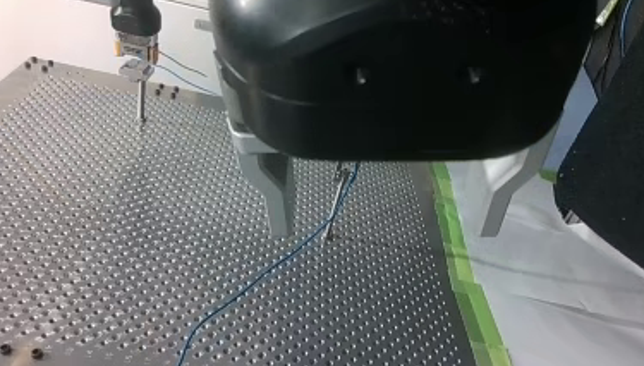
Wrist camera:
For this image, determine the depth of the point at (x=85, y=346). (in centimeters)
55.8 centimeters
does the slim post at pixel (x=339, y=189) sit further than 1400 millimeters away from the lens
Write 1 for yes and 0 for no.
0
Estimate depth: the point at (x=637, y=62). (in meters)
0.963 meters
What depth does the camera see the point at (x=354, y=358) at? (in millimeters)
622 millimeters
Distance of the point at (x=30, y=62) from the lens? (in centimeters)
104.1 centimeters
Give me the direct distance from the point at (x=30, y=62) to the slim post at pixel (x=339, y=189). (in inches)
27.3 inches
